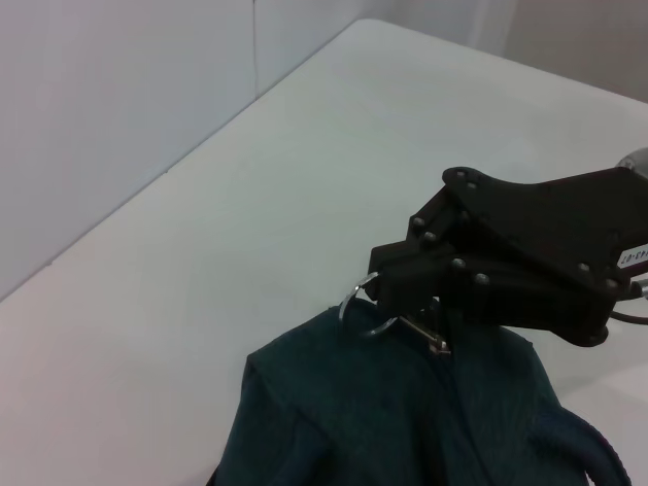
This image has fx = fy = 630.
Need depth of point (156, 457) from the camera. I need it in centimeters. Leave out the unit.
36.3
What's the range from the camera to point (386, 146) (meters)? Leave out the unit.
0.590
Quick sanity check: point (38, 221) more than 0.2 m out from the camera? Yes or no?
Yes.
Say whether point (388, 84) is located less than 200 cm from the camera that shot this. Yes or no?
Yes.
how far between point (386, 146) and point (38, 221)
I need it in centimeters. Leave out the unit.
30.9
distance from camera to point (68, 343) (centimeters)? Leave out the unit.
41.4
